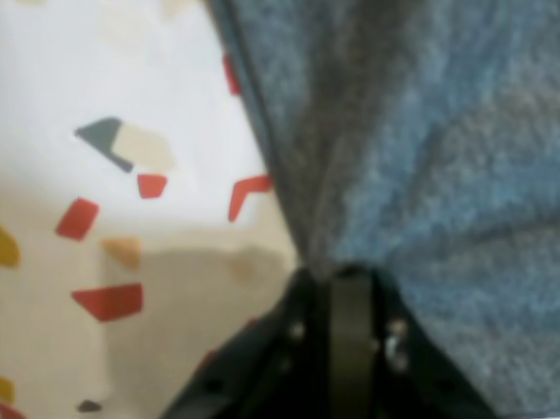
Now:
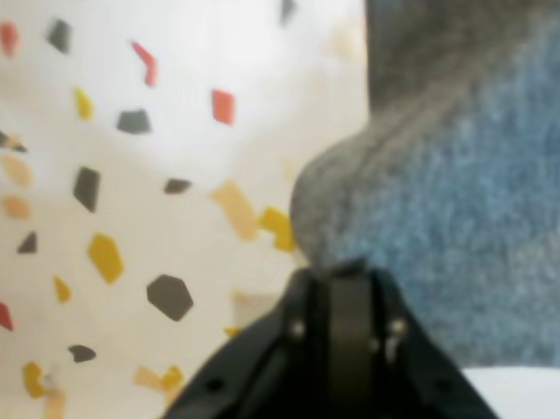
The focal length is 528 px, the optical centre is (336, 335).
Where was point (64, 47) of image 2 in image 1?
out of view
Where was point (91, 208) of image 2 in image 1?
out of view
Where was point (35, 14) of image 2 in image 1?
out of view
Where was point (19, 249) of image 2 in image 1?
out of view
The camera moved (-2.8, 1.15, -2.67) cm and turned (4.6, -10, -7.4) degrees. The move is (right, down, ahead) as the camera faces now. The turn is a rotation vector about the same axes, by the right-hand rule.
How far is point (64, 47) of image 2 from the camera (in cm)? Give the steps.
In image 1: out of view, so can't triangulate
Depth: about 14.4 cm
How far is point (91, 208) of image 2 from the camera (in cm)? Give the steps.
In image 1: out of view, so can't triangulate
Depth: about 15.7 cm
